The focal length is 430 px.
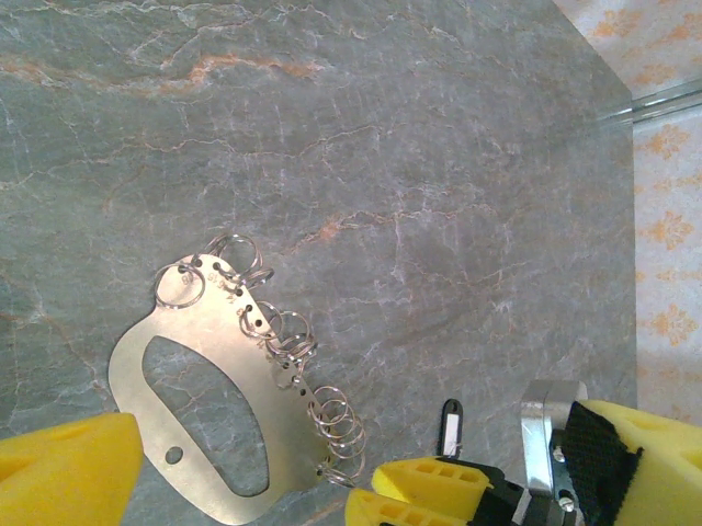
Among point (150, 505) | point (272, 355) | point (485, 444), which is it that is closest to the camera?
point (150, 505)

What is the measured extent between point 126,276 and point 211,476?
107 mm

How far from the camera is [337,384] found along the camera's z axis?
26.7 centimetres

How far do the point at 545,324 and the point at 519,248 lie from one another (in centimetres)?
9.0

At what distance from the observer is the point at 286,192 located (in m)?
0.253

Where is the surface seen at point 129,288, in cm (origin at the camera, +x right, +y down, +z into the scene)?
(-9.9, 1.1, 19.6)

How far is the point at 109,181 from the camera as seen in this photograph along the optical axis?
7.62 inches

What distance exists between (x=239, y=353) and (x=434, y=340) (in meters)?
0.160

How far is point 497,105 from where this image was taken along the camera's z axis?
1.340ft

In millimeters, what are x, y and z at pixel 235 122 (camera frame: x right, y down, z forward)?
(-60, -78, 235)

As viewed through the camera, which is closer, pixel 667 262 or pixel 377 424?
pixel 377 424

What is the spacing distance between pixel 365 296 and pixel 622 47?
0.555 metres

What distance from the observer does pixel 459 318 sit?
35.0 centimetres

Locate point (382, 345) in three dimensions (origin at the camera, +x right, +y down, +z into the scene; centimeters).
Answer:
(2.5, 5.6, 29.4)

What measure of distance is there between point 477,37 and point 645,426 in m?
0.402

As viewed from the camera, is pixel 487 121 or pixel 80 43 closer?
pixel 80 43

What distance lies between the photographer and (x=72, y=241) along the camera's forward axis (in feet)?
0.600

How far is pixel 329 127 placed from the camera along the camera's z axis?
277 millimetres

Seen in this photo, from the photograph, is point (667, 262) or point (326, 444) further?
point (667, 262)

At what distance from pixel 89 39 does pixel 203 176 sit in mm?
76

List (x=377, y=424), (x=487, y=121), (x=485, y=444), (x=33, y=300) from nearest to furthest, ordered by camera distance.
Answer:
(x=33, y=300)
(x=377, y=424)
(x=485, y=444)
(x=487, y=121)

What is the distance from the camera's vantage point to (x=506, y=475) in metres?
0.379

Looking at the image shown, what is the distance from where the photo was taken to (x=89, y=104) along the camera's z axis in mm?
190
